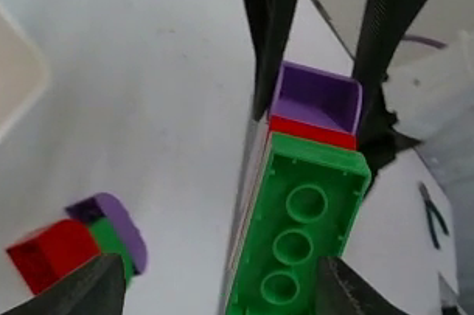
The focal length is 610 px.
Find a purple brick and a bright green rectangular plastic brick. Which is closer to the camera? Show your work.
Purple brick: pixel (310, 96), depth ≈ 23.3 cm
Bright green rectangular plastic brick: pixel (314, 182), depth ≈ 19.0 cm
Comparison: 19.0 < 23.3
Closer: bright green rectangular plastic brick
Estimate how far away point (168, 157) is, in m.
0.53
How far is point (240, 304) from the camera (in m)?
0.21
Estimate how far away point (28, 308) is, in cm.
10.6
